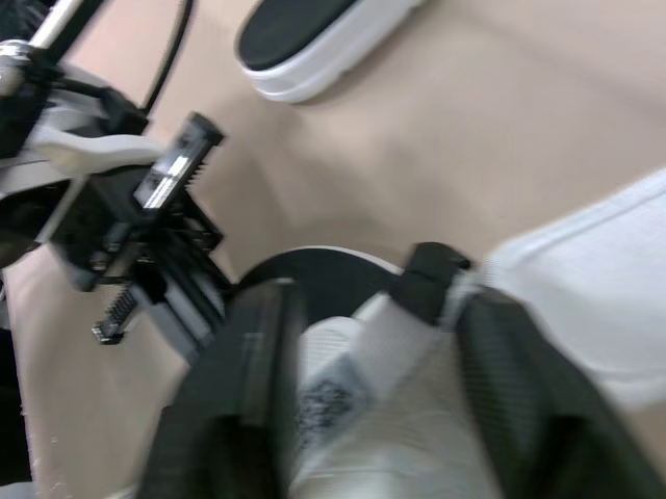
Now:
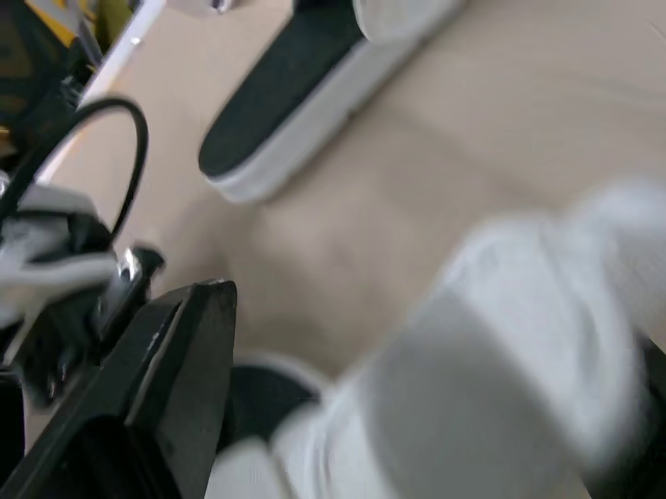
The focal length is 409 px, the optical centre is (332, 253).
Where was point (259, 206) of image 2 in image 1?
[297, 108]
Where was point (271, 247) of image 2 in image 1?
[313, 148]
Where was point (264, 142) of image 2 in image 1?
[320, 30]
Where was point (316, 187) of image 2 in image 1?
[366, 87]
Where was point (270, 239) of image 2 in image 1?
[311, 140]
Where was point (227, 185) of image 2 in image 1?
[272, 76]
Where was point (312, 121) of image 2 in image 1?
[373, 10]
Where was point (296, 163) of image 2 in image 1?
[348, 58]
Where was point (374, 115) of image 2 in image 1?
[432, 14]
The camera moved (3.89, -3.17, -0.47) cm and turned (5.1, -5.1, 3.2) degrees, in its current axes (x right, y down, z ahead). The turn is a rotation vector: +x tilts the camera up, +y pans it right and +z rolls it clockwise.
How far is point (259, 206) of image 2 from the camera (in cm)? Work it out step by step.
Same point in image 1: (297, 108)
Lens distortion: small
Without the rotation = (297, 108) rotated by (-5.1, 5.1, -3.2) degrees = (327, 149)
Shift in x = 327 - 259 = 68 px
Pixels from centre = 327 - 332 = -5 px
Depth = (focal length * move right - pixels from centre * move ahead) / shift = (409 * 3.89 - (-5) * (-0.47)) / 68 = (1591.01 - 2.35) / 68 = 1588.66 / 68 = 23.4 cm
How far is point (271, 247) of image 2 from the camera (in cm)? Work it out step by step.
Same point in image 1: (313, 148)
Lens distortion: small
Without the rotation = (313, 148) rotated by (-5.1, 5.1, -3.2) degrees = (345, 186)
Shift in x = 345 - 271 = 74 px
Pixels from centre = 345 - 332 = 13 px
Depth = (focal length * move right - pixels from centre * move ahead) / shift = (409 * 3.89 - 13 * (-0.47)) / 74 = (1591.01 - (-6.11)) / 74 = 1597.12 / 74 = 21.6 cm
